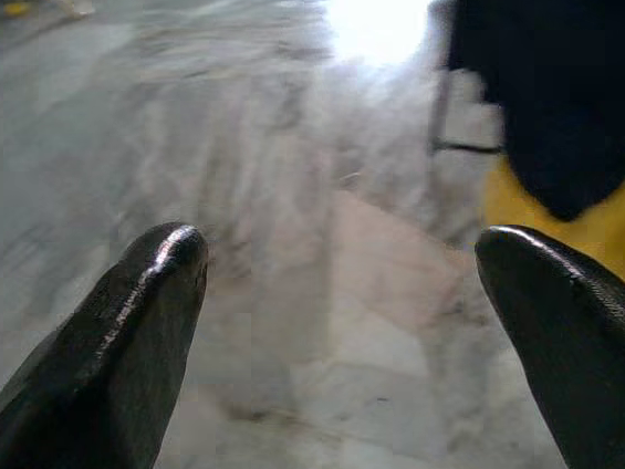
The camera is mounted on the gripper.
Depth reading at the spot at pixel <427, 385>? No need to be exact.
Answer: about 78 centimetres
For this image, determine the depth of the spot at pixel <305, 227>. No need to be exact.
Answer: about 95 centimetres
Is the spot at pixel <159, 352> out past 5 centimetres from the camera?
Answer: yes
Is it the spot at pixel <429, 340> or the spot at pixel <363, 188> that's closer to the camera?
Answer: the spot at pixel <429, 340>
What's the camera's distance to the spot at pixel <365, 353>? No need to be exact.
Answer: about 81 centimetres
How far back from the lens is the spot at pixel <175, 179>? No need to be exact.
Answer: about 106 centimetres
